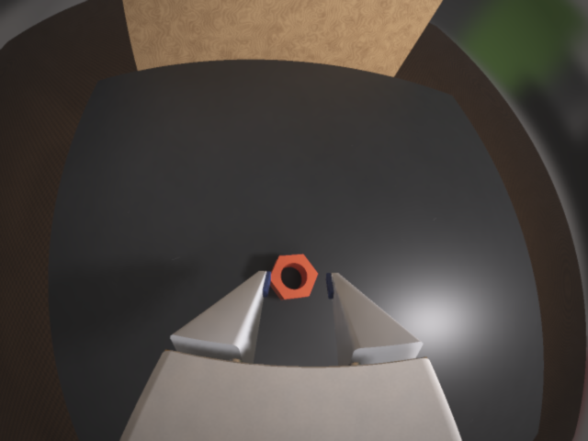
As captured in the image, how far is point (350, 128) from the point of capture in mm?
268

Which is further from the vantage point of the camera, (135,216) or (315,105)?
(315,105)

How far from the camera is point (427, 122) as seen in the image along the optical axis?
321 millimetres

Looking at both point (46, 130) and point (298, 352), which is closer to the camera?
point (298, 352)

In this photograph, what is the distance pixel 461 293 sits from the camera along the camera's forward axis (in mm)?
219

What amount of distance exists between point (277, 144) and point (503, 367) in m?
0.425

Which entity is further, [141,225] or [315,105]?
[315,105]

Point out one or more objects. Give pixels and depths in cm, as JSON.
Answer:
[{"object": "nut", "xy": [302, 269], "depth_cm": 18.2}]

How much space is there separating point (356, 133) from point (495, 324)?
31.6 cm

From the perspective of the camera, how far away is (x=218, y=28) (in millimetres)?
372

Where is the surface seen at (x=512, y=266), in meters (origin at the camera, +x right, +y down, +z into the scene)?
(0.345, 0.073, 0.259)

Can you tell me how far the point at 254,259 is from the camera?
0.615ft

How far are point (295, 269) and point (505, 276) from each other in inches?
12.69

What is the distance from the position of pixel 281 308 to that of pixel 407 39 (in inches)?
27.05

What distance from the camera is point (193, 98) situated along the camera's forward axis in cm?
23.6

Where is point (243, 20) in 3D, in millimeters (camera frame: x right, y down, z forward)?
(-107, -419, 368)

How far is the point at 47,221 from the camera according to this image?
2.129 ft

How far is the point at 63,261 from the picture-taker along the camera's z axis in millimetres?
143
